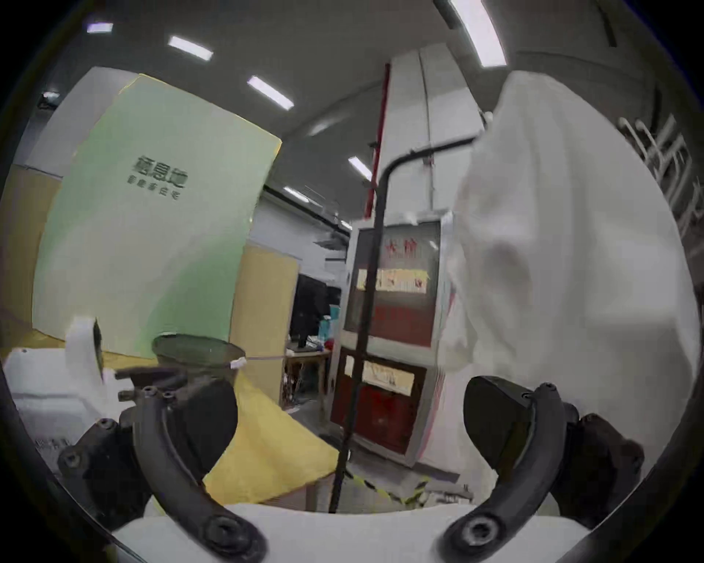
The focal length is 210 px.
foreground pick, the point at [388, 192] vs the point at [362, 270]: point at [362, 270]
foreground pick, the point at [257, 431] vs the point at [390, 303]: point at [257, 431]
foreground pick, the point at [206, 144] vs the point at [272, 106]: point at [206, 144]
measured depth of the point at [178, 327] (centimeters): 70.9
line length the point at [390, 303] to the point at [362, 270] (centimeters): 30.2
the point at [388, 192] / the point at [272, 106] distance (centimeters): 385.2
